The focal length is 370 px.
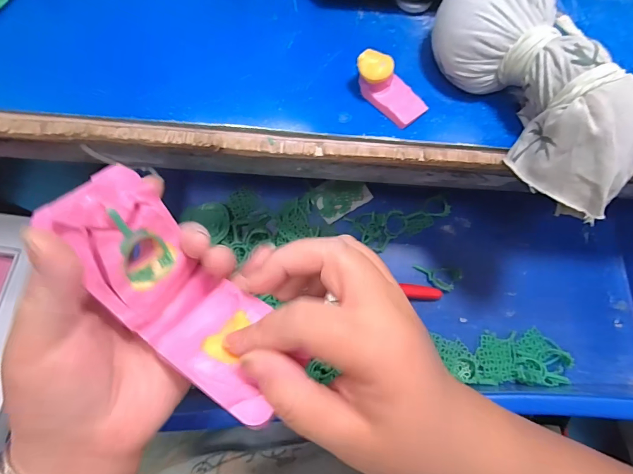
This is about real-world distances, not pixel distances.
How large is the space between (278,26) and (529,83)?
0.506ft

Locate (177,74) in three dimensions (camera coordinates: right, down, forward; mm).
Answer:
(-87, -102, 227)

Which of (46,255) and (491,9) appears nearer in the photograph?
(46,255)

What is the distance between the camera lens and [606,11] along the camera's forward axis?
240mm

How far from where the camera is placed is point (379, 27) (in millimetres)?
238

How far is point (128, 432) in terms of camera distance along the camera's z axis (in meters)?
0.166

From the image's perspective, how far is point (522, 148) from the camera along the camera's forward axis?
20.4cm

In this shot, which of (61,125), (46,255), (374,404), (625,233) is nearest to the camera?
(46,255)

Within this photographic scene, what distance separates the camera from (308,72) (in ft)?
0.751

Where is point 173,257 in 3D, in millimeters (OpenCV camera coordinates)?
(-68, 9, 174)

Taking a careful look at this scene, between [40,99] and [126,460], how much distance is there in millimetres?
222

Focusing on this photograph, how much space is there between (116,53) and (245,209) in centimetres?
15.5

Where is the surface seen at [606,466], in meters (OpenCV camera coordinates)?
(0.167, 0.132, 0.218)

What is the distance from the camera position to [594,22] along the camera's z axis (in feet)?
0.779

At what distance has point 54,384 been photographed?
0.143 meters

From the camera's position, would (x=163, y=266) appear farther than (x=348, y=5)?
No

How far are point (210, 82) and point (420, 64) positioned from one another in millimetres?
132

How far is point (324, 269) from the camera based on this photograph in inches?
6.39

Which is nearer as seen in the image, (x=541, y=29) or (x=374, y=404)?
(x=374, y=404)

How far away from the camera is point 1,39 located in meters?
0.235

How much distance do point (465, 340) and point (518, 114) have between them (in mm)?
193

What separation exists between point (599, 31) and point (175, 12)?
0.896ft

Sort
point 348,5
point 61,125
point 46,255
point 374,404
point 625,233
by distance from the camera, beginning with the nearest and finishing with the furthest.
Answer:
point 46,255, point 374,404, point 61,125, point 348,5, point 625,233
